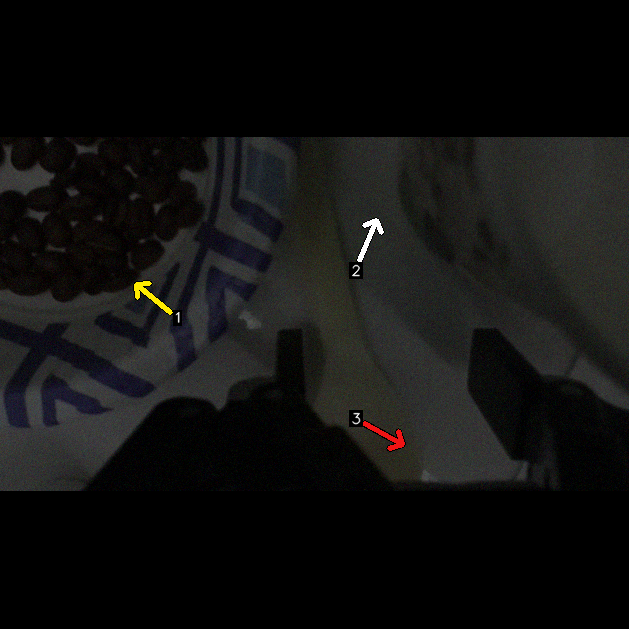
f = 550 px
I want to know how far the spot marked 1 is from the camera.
0.17 meters
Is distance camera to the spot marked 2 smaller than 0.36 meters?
yes
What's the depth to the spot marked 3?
0.18 meters
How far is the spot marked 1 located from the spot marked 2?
0.08 meters
